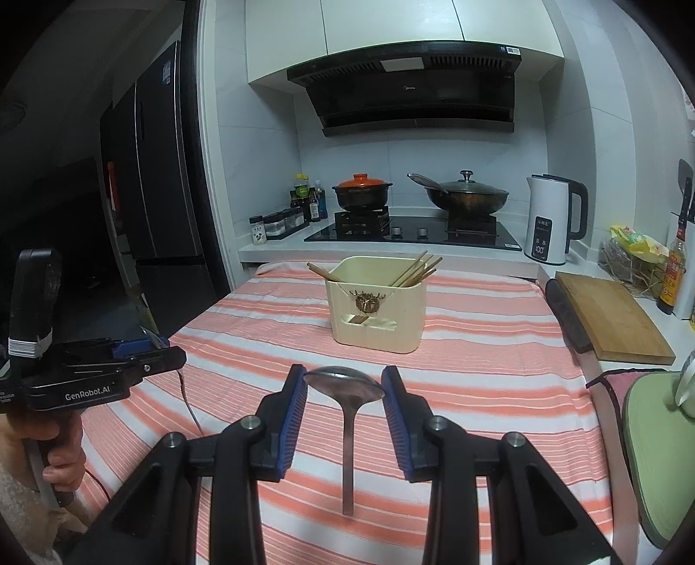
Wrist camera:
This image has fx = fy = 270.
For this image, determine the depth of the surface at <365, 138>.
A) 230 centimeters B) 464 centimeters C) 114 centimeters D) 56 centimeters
C
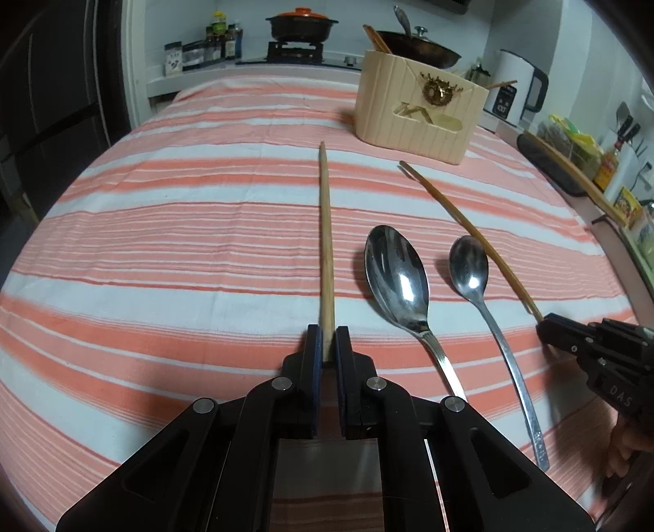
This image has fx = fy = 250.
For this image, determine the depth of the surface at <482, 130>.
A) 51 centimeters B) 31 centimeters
A
